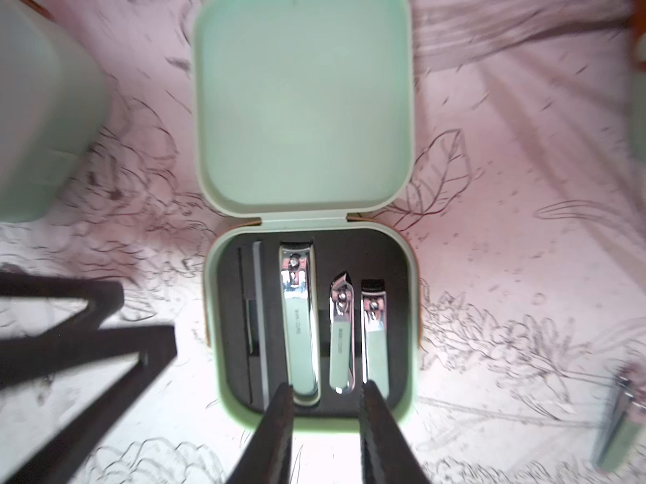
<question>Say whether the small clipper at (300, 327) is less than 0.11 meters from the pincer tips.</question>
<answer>Yep</answer>
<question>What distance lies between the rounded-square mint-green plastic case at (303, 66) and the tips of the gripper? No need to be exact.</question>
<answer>Around 0.14 meters to the rounded-square mint-green plastic case at (303, 66).</answer>
